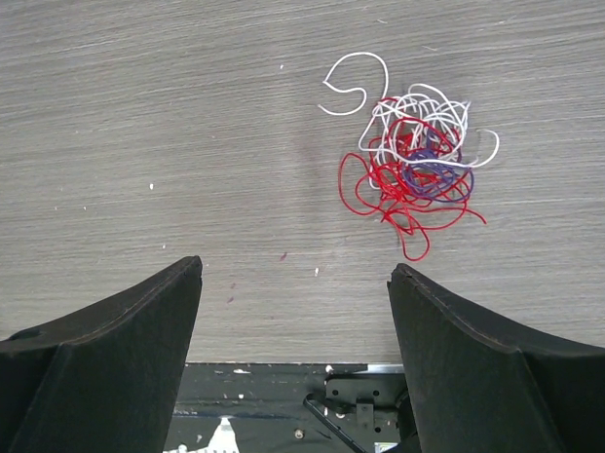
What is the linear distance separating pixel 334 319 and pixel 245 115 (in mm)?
215

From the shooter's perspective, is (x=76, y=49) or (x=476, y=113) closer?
(x=476, y=113)

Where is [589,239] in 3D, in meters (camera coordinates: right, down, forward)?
(0.253, 0.011, 0.334)

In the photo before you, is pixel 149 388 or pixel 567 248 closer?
pixel 149 388

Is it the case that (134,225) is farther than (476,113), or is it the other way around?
(134,225)

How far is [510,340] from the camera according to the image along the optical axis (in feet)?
0.240

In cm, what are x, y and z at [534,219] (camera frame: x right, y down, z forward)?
(20.7, -0.6, 33.8)

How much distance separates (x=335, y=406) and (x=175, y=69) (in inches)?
14.48

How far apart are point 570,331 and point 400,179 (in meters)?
0.215

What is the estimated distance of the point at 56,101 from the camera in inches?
15.05

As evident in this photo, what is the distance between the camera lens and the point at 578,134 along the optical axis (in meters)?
0.323

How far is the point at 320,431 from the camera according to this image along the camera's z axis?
39.6 centimetres

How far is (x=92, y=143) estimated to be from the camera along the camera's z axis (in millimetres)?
384

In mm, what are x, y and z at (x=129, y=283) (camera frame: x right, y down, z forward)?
(-185, 61, 404)

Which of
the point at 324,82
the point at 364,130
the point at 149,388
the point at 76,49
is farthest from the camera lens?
the point at 76,49

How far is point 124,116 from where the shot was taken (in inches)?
14.77

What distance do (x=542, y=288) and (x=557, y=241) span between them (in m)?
0.046

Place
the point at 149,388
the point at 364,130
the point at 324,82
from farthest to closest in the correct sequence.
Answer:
the point at 364,130
the point at 324,82
the point at 149,388

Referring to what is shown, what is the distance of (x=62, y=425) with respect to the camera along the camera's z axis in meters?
0.067

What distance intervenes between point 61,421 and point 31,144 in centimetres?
42.5

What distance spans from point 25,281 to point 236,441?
0.294 meters

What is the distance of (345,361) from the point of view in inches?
15.13

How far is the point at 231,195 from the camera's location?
1.223 feet
